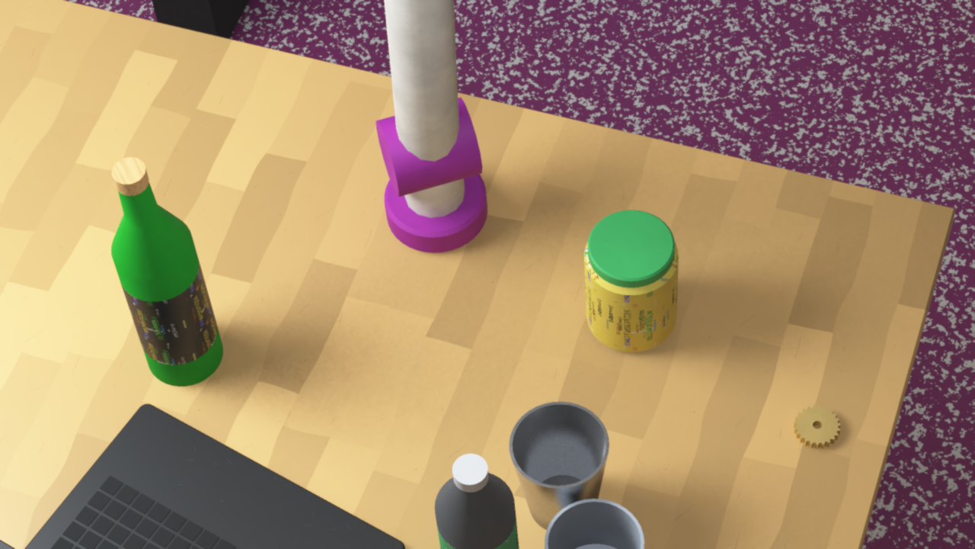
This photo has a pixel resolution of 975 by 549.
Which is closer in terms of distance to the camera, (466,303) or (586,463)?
(586,463)

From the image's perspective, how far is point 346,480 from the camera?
7.060 ft

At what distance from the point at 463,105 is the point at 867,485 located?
53.3cm

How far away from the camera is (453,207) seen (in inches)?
89.59

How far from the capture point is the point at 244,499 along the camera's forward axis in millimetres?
2133

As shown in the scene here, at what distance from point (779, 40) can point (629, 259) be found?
1.250 meters

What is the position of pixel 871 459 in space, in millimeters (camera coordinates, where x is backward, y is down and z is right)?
(-2133, 174, 363)

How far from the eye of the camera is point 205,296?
215.1 centimetres

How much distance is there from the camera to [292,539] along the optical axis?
210.6 centimetres

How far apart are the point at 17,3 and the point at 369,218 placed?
0.510 metres

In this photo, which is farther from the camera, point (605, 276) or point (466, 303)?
point (466, 303)

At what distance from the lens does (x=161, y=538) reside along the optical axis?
6.932ft

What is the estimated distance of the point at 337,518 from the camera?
211.6 centimetres

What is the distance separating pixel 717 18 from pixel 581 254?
3.692 ft

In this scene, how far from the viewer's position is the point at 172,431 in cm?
218.0

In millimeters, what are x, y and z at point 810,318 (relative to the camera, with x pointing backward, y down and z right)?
(-2226, 43, 318)
